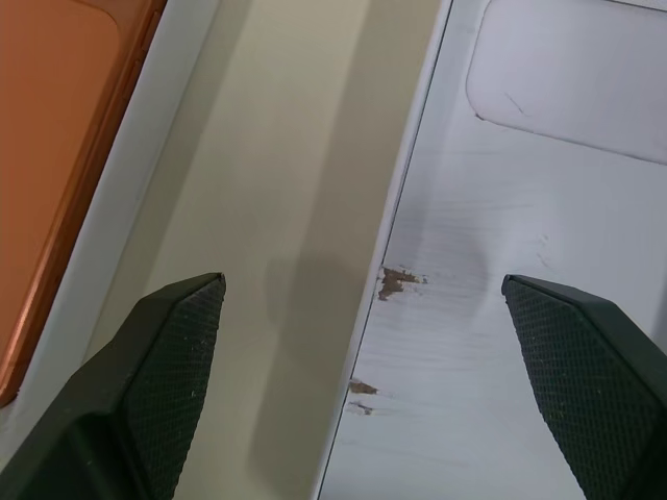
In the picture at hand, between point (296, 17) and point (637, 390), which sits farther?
point (296, 17)

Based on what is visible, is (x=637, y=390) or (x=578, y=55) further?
(x=578, y=55)

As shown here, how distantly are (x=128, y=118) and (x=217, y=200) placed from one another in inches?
1.34

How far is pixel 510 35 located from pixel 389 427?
12.3cm

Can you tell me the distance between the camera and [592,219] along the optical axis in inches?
4.59

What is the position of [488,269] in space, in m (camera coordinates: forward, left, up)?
(0.115, -0.045, -0.006)

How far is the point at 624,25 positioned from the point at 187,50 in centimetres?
13.6

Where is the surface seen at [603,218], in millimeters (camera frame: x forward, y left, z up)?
(116, -79, 9)

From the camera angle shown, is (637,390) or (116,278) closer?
(637,390)

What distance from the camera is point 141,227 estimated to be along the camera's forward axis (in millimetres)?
129

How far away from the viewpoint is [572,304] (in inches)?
2.99

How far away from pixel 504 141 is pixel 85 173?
0.116m

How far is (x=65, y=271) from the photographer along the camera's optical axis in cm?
9.9

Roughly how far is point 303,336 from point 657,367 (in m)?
0.083

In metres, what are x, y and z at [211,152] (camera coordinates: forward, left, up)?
(0.132, 0.038, 0.031)

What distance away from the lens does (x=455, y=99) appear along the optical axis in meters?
0.127

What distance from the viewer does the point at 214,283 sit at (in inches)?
3.63

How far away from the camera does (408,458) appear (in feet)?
0.359

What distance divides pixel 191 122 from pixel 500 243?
10.2cm

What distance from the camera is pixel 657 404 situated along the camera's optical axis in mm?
57

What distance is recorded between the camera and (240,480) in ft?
0.384
